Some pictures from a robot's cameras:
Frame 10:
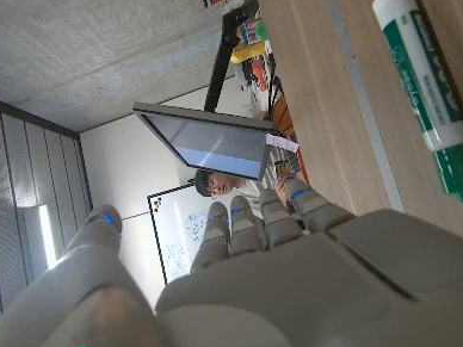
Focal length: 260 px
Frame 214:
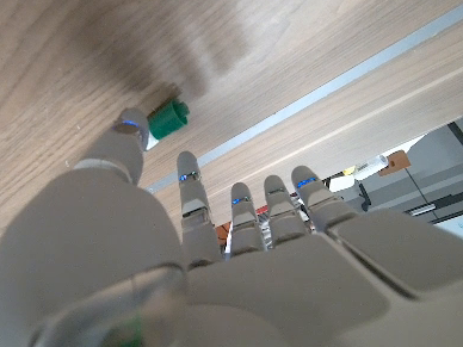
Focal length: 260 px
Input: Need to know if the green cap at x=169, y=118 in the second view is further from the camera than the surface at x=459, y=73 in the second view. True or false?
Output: false
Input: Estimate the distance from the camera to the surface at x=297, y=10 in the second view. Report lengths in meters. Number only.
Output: 0.16
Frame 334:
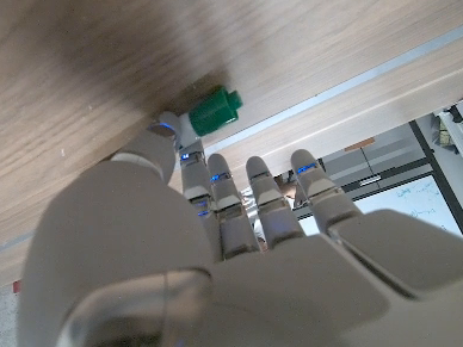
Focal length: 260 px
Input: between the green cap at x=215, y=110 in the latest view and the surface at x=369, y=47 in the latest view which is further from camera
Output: surface at x=369, y=47 in the latest view
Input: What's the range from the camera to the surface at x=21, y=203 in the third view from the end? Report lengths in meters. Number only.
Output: 1.53
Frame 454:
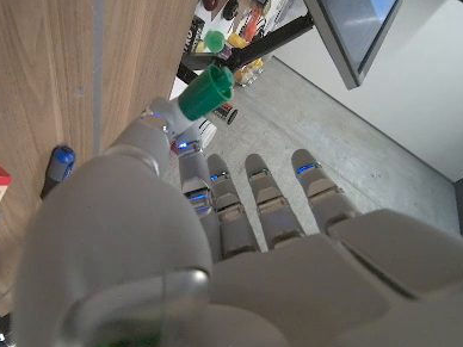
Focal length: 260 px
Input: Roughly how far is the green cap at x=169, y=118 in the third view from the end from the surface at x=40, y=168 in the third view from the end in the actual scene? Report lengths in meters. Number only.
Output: 0.11
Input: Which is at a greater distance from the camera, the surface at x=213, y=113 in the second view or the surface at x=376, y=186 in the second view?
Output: surface at x=376, y=186 in the second view
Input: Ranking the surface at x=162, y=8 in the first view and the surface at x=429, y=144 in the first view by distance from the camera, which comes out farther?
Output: surface at x=162, y=8 in the first view
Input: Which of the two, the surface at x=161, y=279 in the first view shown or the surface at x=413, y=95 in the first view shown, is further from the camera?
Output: surface at x=161, y=279 in the first view shown
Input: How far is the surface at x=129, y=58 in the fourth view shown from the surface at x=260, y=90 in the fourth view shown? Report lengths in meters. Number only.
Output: 1.57
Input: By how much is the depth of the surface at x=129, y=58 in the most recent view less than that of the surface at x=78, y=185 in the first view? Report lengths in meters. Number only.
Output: 1.73
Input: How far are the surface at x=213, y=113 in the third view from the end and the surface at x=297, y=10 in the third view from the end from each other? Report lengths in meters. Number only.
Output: 0.08
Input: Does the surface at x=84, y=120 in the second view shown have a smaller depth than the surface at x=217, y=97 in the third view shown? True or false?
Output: false
